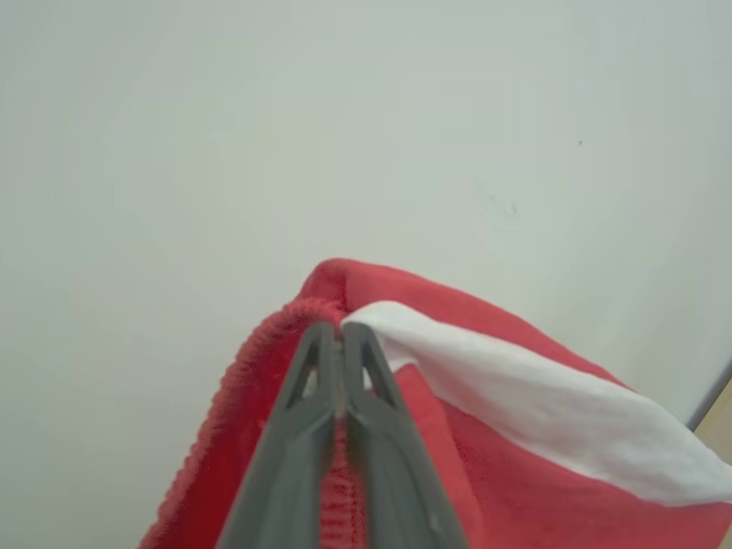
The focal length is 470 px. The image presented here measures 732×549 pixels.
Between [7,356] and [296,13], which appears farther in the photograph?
[296,13]

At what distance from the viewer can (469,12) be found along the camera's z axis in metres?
0.421

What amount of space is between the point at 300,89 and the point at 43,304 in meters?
0.242

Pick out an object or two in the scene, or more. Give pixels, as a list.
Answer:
- garment (550, 535)

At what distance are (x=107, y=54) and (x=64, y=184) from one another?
0.083 m

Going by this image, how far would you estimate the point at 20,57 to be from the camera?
249 mm

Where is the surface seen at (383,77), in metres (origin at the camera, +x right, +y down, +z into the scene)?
(0.013, -0.158, 0.401)

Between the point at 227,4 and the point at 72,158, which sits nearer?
the point at 72,158

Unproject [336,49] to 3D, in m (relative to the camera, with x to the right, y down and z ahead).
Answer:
(-0.023, -0.170, 0.374)

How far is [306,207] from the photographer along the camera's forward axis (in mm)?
409

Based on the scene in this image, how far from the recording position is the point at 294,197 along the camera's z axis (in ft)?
1.316

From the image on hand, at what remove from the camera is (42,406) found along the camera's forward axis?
0.311 metres

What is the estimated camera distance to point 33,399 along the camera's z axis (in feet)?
0.999

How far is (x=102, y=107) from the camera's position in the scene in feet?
0.933

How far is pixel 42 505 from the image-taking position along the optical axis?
0.339 m

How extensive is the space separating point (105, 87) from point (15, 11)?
0.185 ft

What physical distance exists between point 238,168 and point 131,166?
3.18 inches
